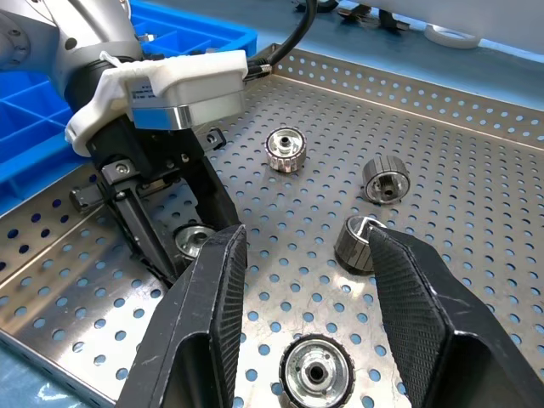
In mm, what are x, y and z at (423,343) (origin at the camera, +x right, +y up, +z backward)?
(31, -27, -65)

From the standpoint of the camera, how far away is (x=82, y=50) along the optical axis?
0.593 feet

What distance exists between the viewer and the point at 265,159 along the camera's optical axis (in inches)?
12.08

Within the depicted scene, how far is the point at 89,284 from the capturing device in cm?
20.2

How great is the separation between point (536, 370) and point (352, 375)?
113mm

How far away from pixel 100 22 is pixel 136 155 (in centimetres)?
7.9

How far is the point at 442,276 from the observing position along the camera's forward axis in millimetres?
69

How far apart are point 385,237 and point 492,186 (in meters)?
0.269

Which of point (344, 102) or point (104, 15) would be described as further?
point (344, 102)

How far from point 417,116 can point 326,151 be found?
5.70 inches

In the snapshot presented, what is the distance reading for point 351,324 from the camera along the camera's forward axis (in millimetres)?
196

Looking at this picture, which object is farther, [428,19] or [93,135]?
[428,19]

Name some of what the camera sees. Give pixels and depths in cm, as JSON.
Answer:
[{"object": "roller", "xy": [316, 372], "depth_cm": 16.1}]

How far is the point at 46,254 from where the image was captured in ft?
0.707

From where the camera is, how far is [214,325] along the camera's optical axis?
60 mm

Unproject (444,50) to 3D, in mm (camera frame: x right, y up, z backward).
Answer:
(294, 257, -545)

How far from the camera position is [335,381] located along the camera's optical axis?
0.156 m

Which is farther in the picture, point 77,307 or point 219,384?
point 77,307
